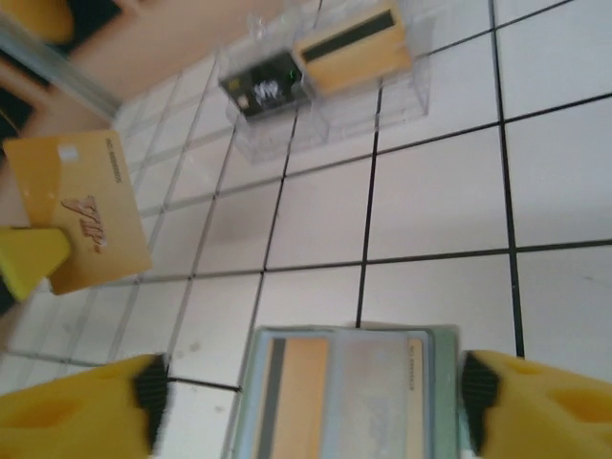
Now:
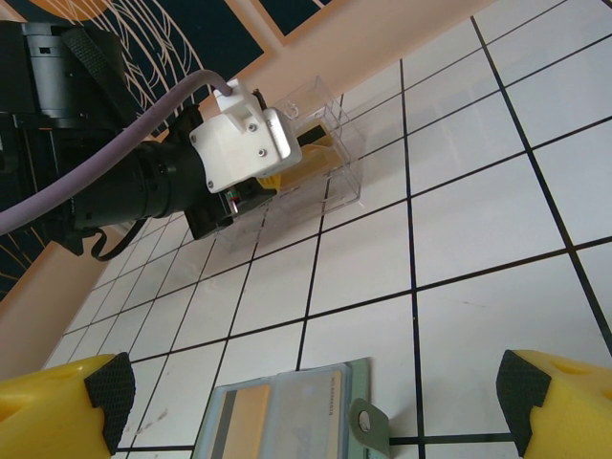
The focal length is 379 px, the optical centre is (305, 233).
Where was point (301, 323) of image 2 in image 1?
[358, 268]
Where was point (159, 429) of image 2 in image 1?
[193, 362]
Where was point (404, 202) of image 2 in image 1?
[495, 127]
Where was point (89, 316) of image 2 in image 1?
hidden
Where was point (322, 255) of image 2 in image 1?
[380, 184]
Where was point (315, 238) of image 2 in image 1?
[368, 160]
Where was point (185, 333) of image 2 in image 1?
[207, 256]
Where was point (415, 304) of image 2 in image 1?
[515, 269]
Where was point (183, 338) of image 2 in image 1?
[206, 263]
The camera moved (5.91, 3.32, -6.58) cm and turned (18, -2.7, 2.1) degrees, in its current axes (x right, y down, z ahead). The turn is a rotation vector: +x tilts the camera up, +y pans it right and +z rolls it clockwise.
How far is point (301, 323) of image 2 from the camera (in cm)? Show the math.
In image 1: (358, 268)
Lens distortion: small
Without the rotation = (358, 268) rotated by (-18, 2.7, -2.1) degrees = (385, 394)
Parallax in x = 385 − 301 = 84 px
Pixels from centre = 385 − 305 = 80 px
Depth = (focal length × move right − pixels from centre × move ahead) / parallax = (379 × 5.91 − 80 × (-6.58)) / 84 = (2239.89 − (-526.4)) / 84 = 2766.29 / 84 = 32.9 cm
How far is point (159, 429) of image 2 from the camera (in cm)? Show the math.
In image 1: (193, 362)
Lens distortion: small
Without the rotation = (193, 362) rotated by (-18, 2.7, -2.1) degrees = (202, 518)
Parallax in y = 518 − 429 = 89 px
Pixels from centre = 518 − 233 = 285 px
Depth = (focal length × move down − pixels from centre × move ahead) / parallax = (379 × 3.32 − 285 × (-6.58)) / 89 = (1258.28 − (-1875.3)) / 89 = 3133.58 / 89 = 35.2 cm
